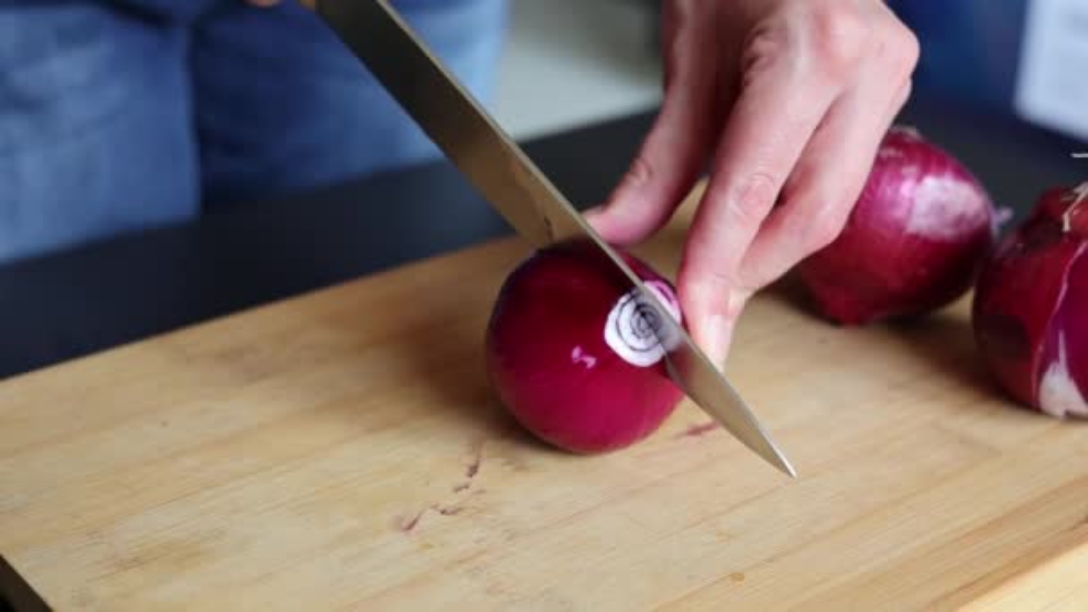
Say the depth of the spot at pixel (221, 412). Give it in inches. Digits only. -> 29.9
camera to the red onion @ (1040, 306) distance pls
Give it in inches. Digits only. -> 29.3
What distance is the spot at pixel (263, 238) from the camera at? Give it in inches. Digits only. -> 35.6
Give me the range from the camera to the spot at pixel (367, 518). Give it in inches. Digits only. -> 27.9
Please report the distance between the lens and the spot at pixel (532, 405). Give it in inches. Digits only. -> 28.6
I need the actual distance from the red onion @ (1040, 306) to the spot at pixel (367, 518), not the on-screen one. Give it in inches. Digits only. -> 9.2
